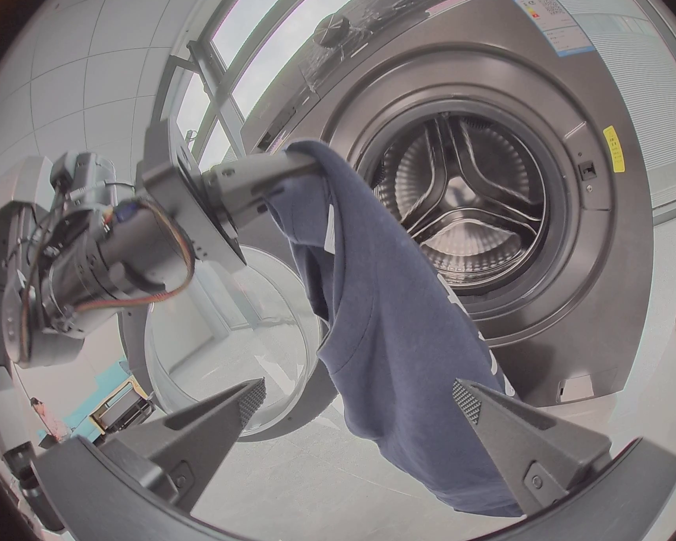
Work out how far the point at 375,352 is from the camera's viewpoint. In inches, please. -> 5.4
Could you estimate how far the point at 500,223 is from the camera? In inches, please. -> 16.8
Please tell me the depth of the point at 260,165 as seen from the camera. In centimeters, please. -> 10.8
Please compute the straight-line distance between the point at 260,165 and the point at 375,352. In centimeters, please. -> 14.3
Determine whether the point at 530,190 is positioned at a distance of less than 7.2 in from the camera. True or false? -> False
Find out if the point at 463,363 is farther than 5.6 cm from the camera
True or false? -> True
